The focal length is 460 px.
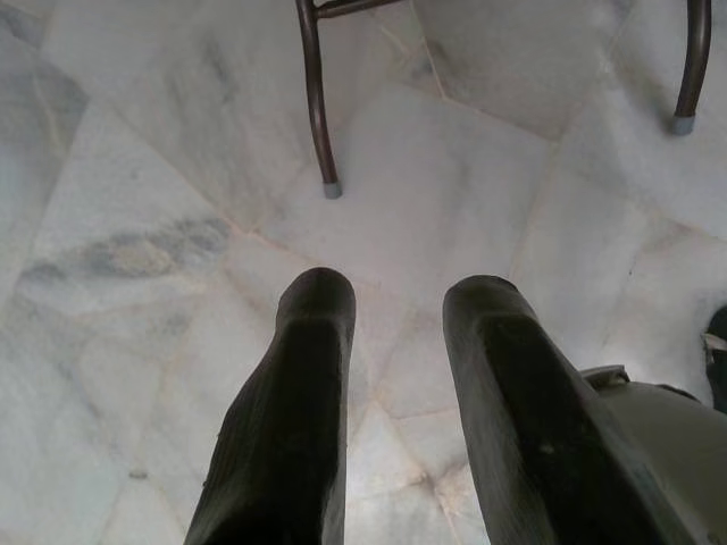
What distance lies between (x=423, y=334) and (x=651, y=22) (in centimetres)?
50.6

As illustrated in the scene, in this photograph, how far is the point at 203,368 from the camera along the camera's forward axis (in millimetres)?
698

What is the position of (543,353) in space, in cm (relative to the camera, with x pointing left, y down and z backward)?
(-2.6, 1.2, -6.9)

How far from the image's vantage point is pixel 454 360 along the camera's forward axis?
0.292 ft

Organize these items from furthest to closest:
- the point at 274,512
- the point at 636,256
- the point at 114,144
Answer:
1. the point at 114,144
2. the point at 636,256
3. the point at 274,512

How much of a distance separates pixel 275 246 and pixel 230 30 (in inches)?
13.17

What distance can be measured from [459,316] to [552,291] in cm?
57.6

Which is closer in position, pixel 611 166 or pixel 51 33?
pixel 611 166

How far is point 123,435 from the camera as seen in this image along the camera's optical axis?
0.722 m

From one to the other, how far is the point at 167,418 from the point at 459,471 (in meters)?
0.441

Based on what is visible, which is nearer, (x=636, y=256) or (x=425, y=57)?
(x=636, y=256)

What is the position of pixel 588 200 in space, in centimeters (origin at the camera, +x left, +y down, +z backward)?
(-29.3, -9.8, -61.2)

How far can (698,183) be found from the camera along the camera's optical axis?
59.1 cm

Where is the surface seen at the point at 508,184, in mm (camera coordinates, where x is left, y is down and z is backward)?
(-192, -123, -631)

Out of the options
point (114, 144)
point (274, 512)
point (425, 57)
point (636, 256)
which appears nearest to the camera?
point (274, 512)

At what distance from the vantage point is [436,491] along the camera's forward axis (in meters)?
0.645

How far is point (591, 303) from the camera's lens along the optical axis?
609mm

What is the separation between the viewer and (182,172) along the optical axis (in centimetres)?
70.7

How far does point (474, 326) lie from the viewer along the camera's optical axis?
79mm

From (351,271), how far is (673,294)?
42.2 centimetres

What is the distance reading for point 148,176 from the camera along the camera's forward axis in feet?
2.344

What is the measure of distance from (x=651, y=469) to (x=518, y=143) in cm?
63.0
